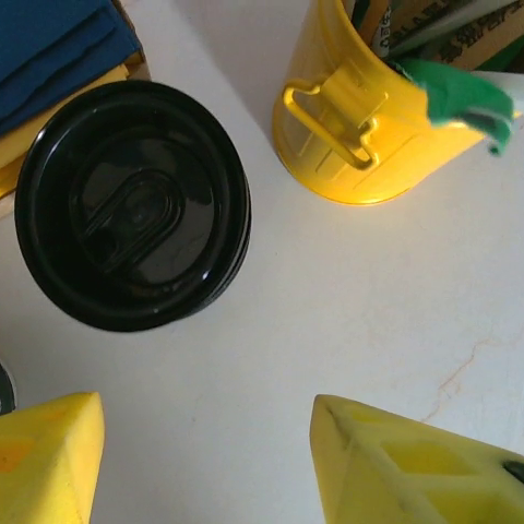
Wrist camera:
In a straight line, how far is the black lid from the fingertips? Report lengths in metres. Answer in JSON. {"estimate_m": 0.100}
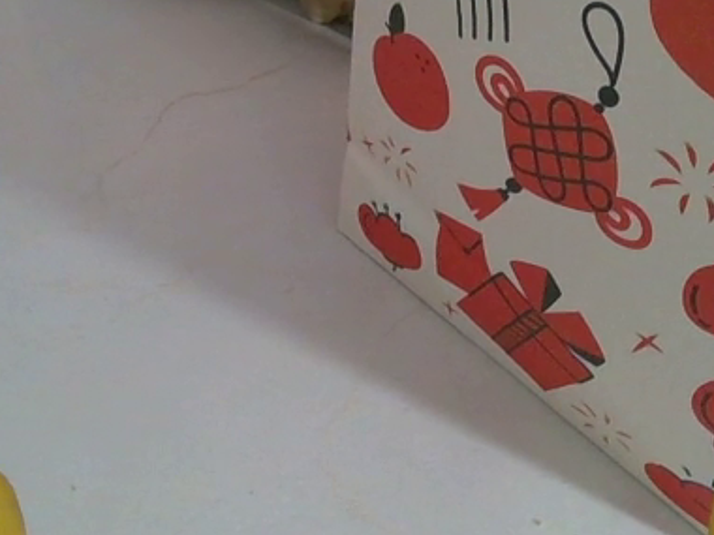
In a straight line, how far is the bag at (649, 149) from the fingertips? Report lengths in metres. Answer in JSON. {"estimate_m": 0.123}
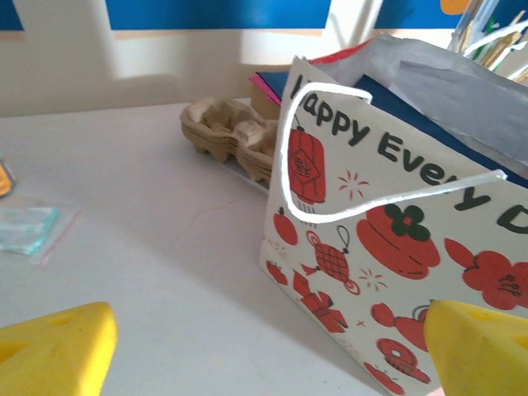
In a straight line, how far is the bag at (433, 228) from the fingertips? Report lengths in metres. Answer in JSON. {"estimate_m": 0.138}
